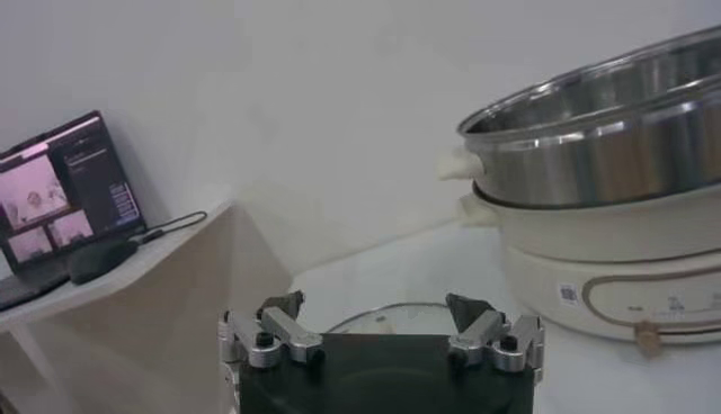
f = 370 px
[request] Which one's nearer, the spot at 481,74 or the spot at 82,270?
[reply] spot at 82,270
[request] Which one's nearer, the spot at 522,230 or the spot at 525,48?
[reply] spot at 522,230
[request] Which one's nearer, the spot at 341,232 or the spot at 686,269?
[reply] spot at 686,269
